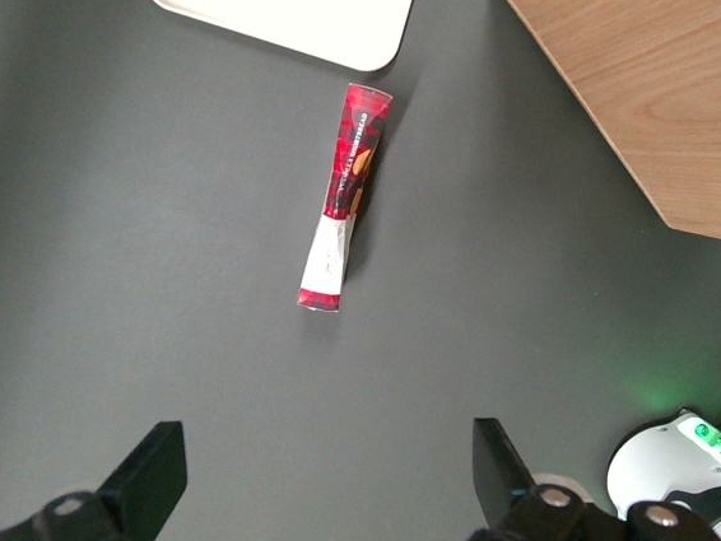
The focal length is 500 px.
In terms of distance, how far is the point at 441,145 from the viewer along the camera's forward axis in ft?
1.796

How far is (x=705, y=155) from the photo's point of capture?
41.7 centimetres

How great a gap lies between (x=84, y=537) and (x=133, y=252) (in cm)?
51.1

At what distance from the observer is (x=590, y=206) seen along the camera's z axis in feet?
1.877

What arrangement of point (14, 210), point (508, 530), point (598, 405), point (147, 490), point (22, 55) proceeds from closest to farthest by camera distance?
point (508, 530)
point (147, 490)
point (22, 55)
point (14, 210)
point (598, 405)

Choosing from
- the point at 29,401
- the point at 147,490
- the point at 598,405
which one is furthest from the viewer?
the point at 598,405

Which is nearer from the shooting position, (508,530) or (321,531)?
(508,530)

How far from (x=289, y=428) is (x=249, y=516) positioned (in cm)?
13.8

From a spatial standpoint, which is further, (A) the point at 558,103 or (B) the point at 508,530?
(A) the point at 558,103

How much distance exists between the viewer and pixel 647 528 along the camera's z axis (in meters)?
0.092

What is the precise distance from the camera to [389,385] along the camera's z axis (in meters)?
0.610

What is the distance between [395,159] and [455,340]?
228 mm

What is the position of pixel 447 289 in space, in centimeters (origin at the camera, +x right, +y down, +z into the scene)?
(10.3, 2.3, 58.6)

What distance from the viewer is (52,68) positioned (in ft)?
1.660

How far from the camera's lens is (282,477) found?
2.071 ft

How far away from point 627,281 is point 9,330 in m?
0.731

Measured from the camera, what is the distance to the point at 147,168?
534 millimetres

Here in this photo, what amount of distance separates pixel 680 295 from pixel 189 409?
62.0 cm

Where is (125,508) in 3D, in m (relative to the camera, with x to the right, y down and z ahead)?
(-0.054, 0.055, 0.114)

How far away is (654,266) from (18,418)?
0.788m

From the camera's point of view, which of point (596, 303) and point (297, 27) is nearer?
point (297, 27)

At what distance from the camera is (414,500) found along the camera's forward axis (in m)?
0.651

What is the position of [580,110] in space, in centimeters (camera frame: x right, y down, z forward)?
(24.5, -17.9, 54.6)
